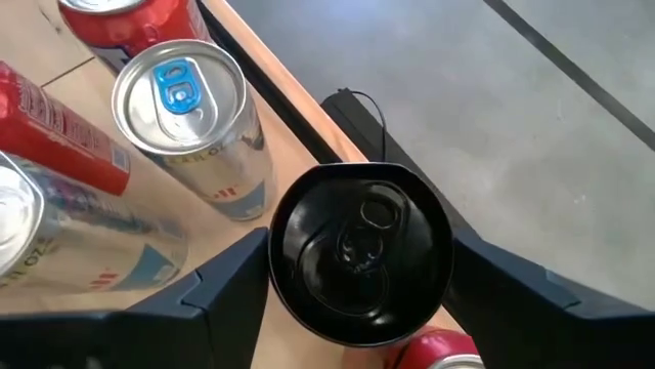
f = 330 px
Q: what depth is the black-topped can at pixel x=360, y=252 at
No need to be exact. Say it as you would aloud.
A: nine centimetres
Q: Exceeds 10 centimetres in width: the black-topped can at pixel x=360, y=252? Return a boolean.
A: false
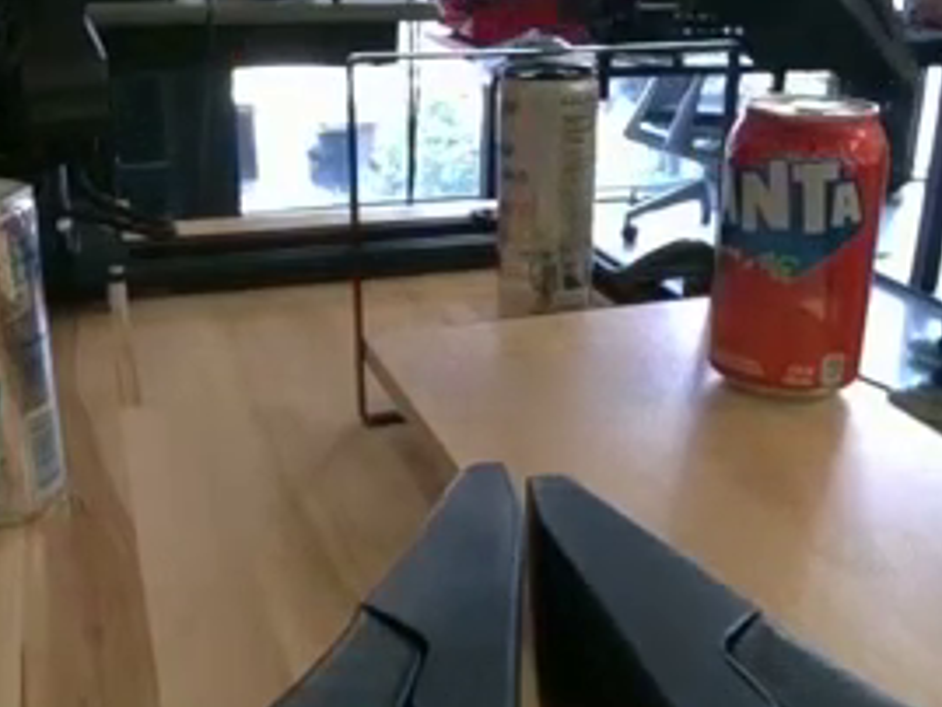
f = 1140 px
Q: what depth is the orange-red Fanta can at pixel x=796, y=243 at
No need to be exact. Say it as you would aloud.
A: forty-seven centimetres
Q: Exceeds 10 centimetres in width: the orange-red Fanta can at pixel x=796, y=243? Return a boolean.
A: false
